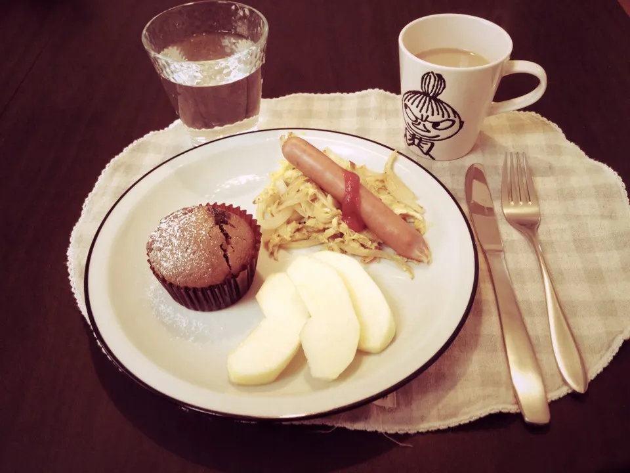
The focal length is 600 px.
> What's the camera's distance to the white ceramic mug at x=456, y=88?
41.1 cm
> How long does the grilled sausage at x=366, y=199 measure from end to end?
12.4 cm
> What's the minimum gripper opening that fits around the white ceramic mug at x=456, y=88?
9.6 cm
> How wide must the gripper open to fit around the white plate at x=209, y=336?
23.7 cm
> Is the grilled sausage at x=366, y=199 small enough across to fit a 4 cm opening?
Yes
